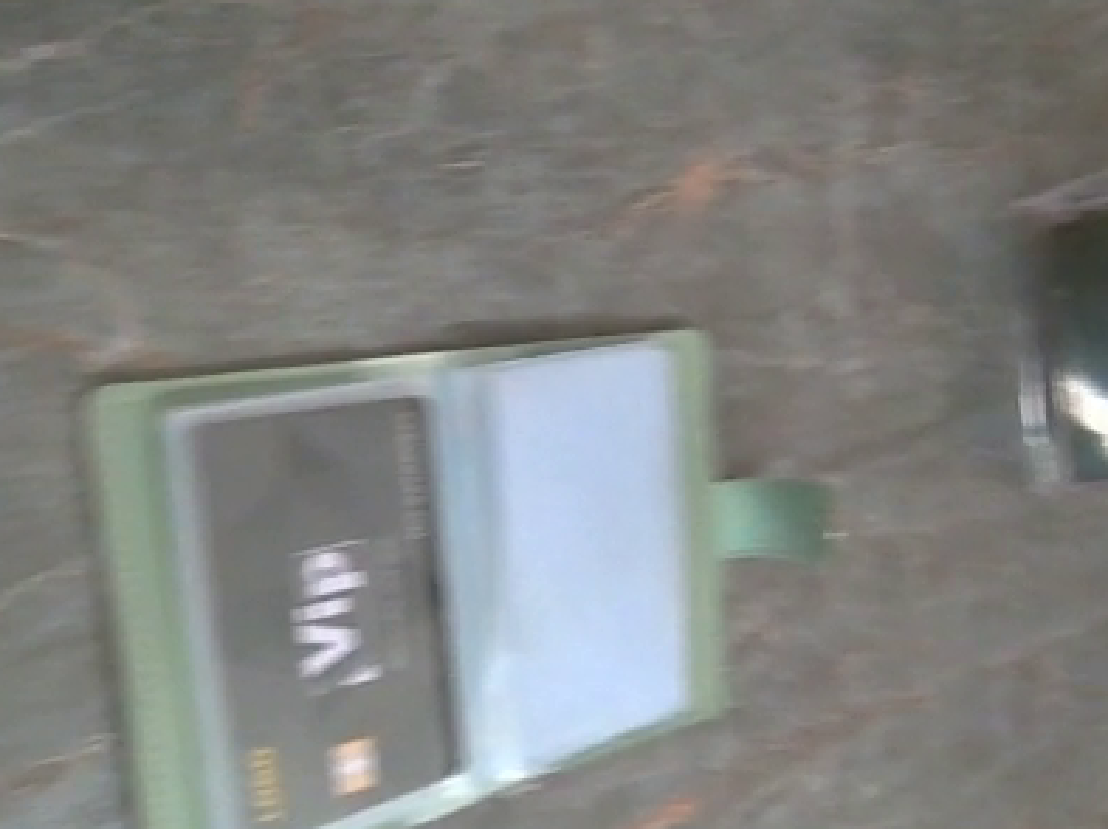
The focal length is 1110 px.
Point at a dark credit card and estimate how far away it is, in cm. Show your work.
Position in the image: (317, 494)
Edge pixels: (305, 407), (350, 813)
Apparent span = sqrt((350 - 305)^2 + (813 - 407)^2) = 408 px
Actual span: about 8.6 cm
Depth = focal length * actual span / apparent span = 1110 * 8.6 / 408 = 23.4 cm
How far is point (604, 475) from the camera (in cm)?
26.9
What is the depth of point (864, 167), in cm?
32.9
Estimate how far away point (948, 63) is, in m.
0.349
